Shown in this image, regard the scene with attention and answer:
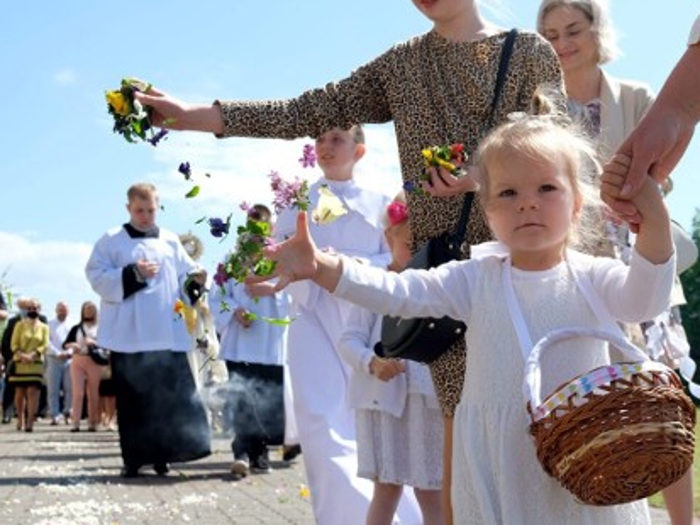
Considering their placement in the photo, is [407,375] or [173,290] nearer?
[407,375]

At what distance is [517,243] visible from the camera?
3070 mm

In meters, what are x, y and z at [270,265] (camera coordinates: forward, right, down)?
(2.96, -0.22, 0.01)

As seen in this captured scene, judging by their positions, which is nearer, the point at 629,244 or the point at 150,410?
the point at 629,244

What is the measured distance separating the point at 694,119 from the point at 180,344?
29.5 ft

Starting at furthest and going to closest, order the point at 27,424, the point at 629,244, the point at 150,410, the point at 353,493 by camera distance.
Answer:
1. the point at 27,424
2. the point at 150,410
3. the point at 353,493
4. the point at 629,244

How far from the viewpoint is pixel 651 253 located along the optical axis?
2.83m

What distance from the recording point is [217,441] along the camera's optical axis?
17.3 meters

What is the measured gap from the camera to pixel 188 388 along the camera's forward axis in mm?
10999

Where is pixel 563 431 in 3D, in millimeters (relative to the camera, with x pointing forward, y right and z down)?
(2619, 524, 414)

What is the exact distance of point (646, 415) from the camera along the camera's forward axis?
2570mm

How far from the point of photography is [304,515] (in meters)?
7.67

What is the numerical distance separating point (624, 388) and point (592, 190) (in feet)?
2.84

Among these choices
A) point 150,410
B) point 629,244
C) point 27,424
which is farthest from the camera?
point 27,424

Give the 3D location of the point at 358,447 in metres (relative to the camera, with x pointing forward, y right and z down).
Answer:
(4.97, 0.04, 0.86)

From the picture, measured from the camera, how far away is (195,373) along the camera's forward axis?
11.2 metres

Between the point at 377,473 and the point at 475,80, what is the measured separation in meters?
1.92

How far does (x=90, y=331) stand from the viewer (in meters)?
21.4

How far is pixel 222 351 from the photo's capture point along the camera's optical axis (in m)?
11.5

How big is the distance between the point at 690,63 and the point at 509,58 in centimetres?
145

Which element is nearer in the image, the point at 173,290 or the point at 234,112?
the point at 234,112

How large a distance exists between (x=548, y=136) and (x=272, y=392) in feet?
29.1

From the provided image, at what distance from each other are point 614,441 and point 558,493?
0.40 m
